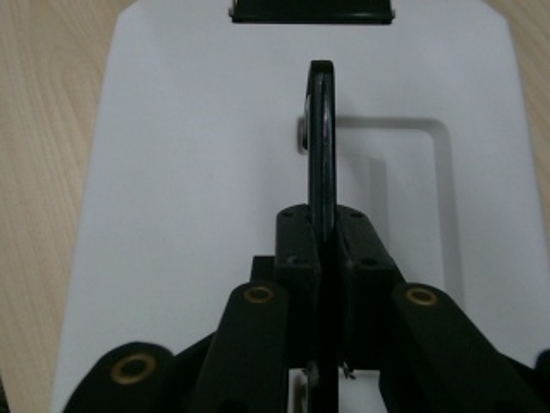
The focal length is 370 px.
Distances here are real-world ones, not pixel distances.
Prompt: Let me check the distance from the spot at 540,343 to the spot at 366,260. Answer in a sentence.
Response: Taking depth into account, the spot at 540,343 and the spot at 366,260 are 105 millimetres apart.

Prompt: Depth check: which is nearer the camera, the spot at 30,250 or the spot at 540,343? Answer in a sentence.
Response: Measured from the camera, the closer of the spot at 30,250 and the spot at 540,343 is the spot at 540,343.

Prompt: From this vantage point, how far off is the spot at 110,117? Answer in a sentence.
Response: In camera coordinates, the spot at 110,117 has a depth of 161 millimetres.

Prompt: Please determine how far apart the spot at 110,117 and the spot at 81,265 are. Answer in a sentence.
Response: The estimated distance from the spot at 81,265 to the spot at 110,117 is 63 millimetres.

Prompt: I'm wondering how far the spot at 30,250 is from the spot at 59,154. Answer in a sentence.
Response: A string stretched from the spot at 59,154 to the spot at 30,250 would measure 48 millimetres.

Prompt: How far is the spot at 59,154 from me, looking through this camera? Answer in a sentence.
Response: Measured from the camera, the spot at 59,154 is 184 millimetres away.

